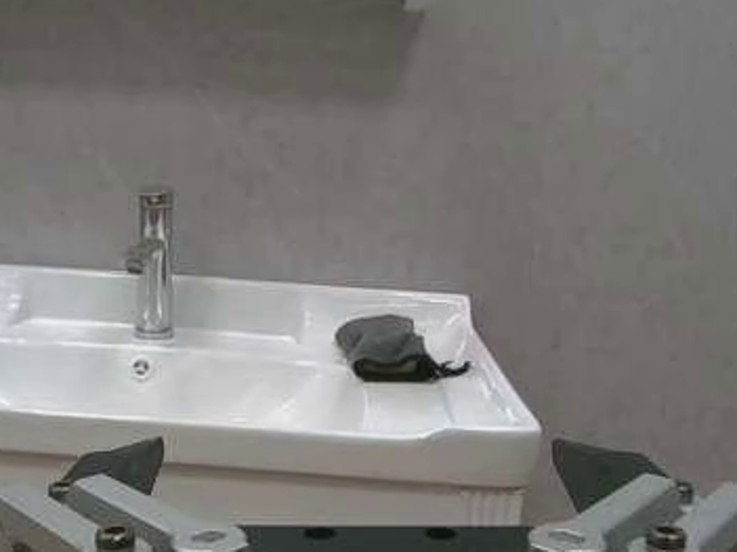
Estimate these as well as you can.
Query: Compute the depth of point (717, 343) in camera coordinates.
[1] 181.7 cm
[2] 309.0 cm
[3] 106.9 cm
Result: 3
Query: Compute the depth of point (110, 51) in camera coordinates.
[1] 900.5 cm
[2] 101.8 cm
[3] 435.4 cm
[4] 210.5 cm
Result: 2
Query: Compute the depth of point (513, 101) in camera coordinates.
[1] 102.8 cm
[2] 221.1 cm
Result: 1
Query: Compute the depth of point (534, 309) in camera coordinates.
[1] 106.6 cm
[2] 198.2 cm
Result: 1
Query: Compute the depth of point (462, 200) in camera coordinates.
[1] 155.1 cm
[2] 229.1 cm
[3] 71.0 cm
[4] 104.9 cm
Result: 4
